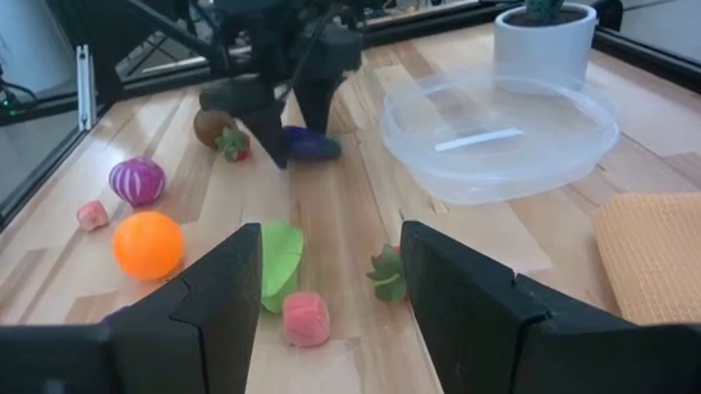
> If a hook dragged the kiwi horizontally until it lined up with the picture's centre, would it move left or right?
right
> Should someone behind the camera, looking the same way, grab the magenta white-striped ball with their right or left hand to avoid reaching across their body?
left
> Facing the lens head-on, would the magenta white-striped ball be off to your left or right?
right
> With x growing to the right, is centre_x minus the kiwi's x less than zero?
no
